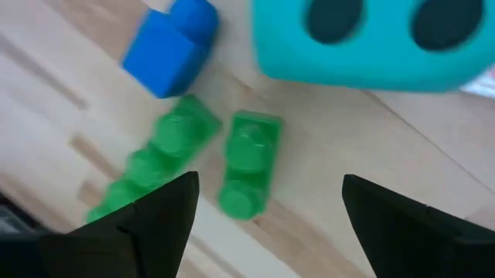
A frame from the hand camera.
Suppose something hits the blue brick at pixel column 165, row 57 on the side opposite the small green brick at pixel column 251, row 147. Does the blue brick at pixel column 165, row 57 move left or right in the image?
Right.
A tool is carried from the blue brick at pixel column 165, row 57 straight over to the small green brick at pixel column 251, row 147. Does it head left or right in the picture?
Right.
